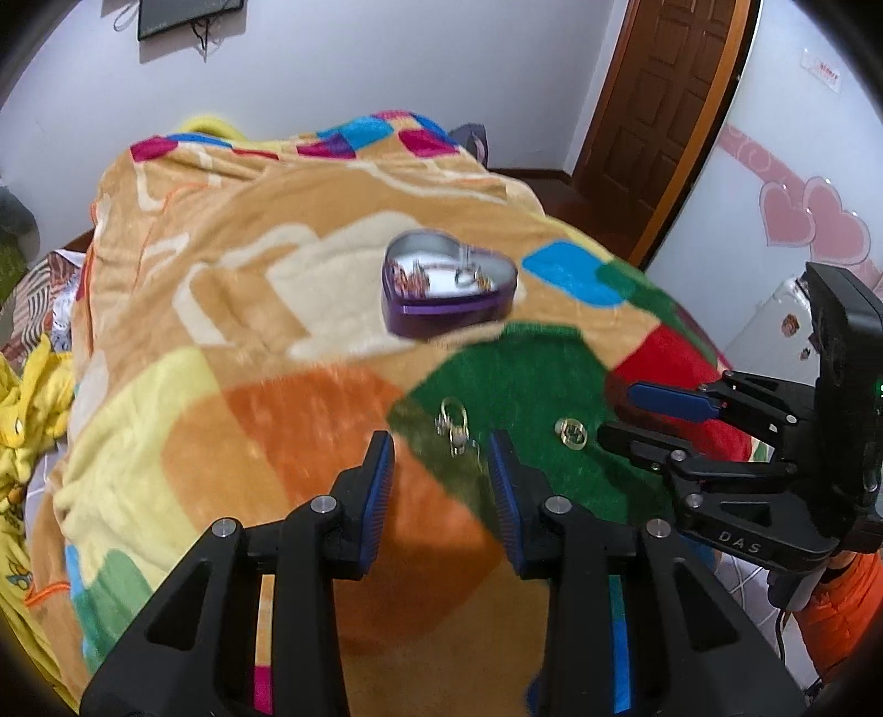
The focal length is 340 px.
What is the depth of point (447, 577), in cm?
11.5
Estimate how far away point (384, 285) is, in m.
0.22
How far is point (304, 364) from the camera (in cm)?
18.5
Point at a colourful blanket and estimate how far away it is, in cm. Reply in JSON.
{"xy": [240, 367], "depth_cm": 15.8}
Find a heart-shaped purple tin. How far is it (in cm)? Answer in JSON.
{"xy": [446, 279], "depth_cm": 24.7}
